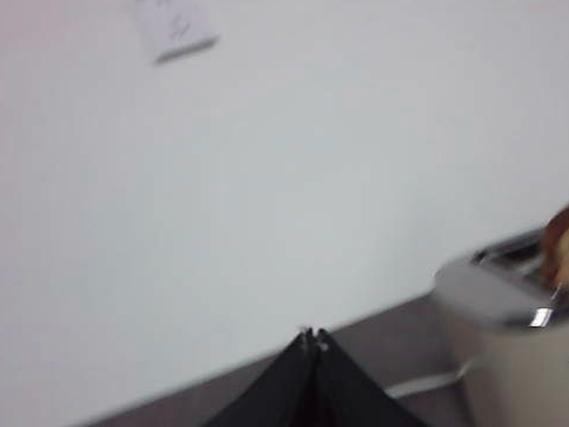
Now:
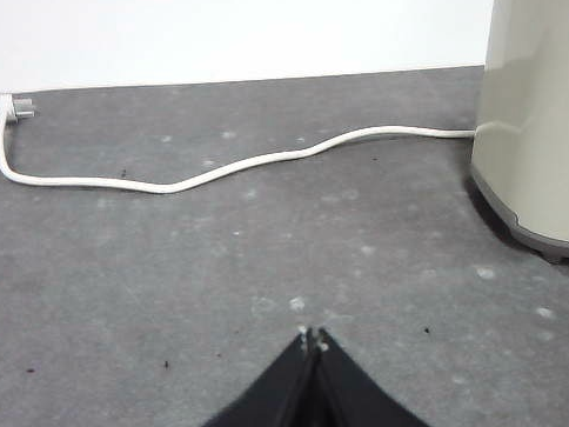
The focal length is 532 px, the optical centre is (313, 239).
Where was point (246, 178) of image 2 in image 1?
out of view
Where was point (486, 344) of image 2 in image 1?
out of view
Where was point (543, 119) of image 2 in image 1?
[515, 417]
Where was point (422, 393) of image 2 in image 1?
out of view
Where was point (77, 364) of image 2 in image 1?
out of view
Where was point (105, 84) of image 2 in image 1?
[135, 403]
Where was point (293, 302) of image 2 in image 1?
out of view
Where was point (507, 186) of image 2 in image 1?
out of view
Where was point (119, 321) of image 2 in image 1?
out of view
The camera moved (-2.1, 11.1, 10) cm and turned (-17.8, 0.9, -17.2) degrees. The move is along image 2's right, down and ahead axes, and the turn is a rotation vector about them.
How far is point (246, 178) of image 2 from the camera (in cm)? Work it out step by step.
In image 1: out of view, so can't triangulate
Depth ~ 47.1 cm
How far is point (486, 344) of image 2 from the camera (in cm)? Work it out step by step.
In image 1: out of view, so can't triangulate
Depth ~ 29.1 cm
